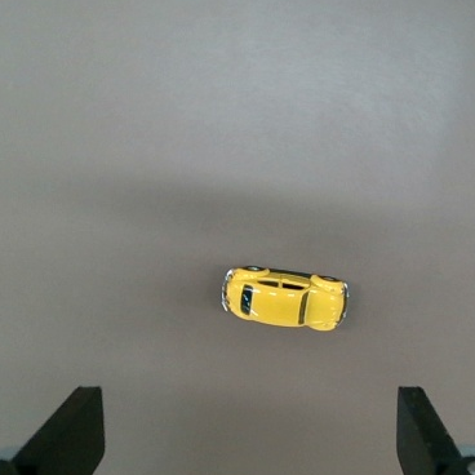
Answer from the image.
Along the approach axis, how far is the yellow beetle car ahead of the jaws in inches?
10.4 inches
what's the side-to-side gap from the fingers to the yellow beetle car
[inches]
0.4 inches to the right
